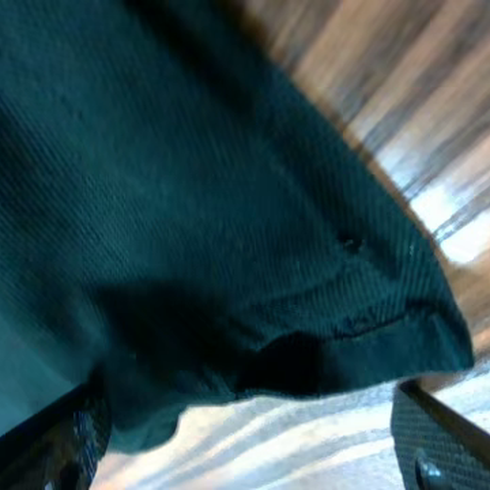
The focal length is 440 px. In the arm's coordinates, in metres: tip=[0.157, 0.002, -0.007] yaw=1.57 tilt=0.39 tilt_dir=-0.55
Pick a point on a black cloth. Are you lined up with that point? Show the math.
Black cloth: at (102, 204)
Where the gripper would land: (253, 394)
Gap right in the image ≈ -0.027 m
Gap up in the image ≈ 0.045 m
Image right, in the arm's axes = (cos(yaw), sin(yaw)) = (cos(1.57), sin(1.57)) = (0.001, 1.000)
Image up, in the arm's axes = (-sin(yaw), cos(yaw)) = (-1.000, 0.001)
Move = gap right · image right + gap up · image up = -0.027 · (0.001, 1.000) + 0.045 · (-1.000, 0.001) = (-0.045, -0.027) m
Goal = tip + move = (0.157, 0.002) + (-0.045, -0.027) = (0.112, -0.025) m
Length of the move = √((-0.045)² + (-0.027)²) = 0.052 m
Lined up (within 0.02 m)? 0.052 ≥ 0.02, so no
